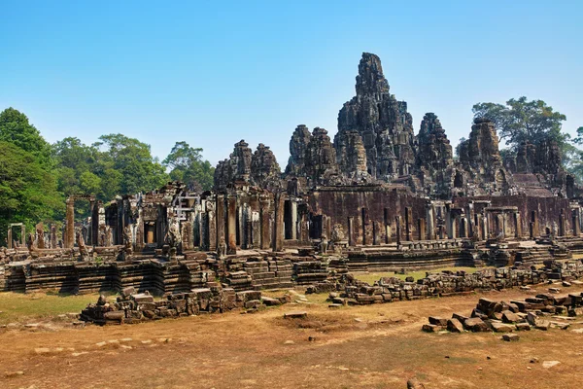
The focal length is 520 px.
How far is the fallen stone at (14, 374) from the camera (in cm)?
778.1
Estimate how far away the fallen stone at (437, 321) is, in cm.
1058.6
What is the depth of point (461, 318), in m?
10.570
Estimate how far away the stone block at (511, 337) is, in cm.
932.0
